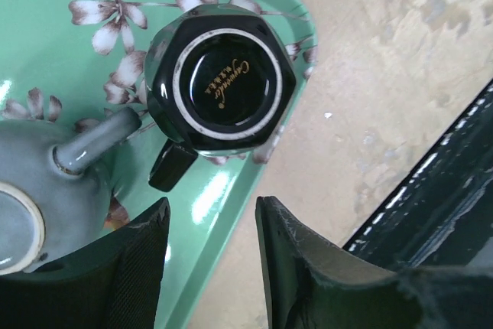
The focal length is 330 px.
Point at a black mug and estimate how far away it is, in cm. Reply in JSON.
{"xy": [219, 78], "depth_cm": 14.0}
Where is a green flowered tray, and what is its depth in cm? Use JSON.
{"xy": [33, 30], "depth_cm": 22.1}
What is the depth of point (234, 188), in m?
0.27
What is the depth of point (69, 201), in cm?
17.1
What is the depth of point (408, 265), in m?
0.31
